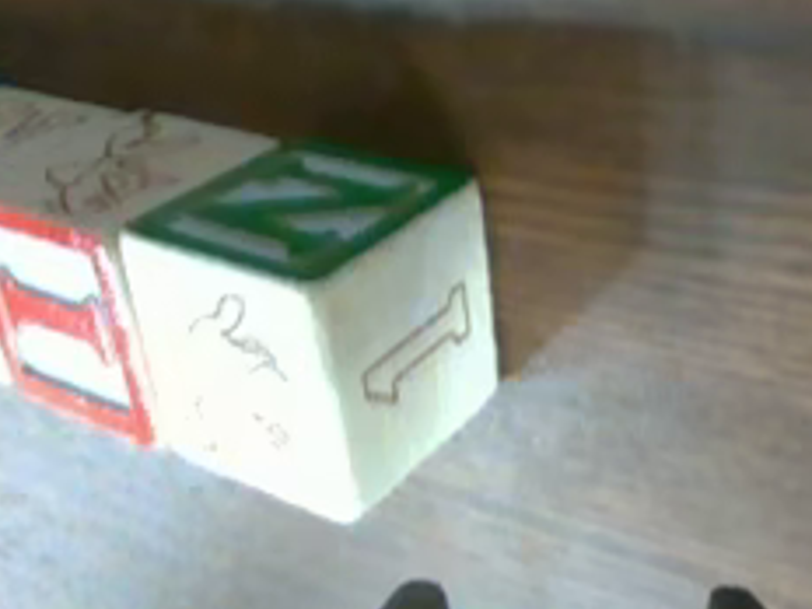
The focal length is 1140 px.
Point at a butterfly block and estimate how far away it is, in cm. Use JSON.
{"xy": [309, 278], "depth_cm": 11.4}
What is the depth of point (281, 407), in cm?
12.2
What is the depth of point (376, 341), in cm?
12.2
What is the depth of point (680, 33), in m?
0.113
